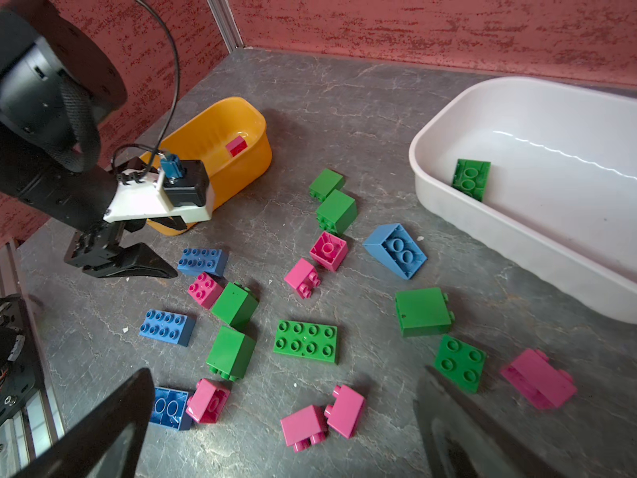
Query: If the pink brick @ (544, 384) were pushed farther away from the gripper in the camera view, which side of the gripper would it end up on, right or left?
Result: Right
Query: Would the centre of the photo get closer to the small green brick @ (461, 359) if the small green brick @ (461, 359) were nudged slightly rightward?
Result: No
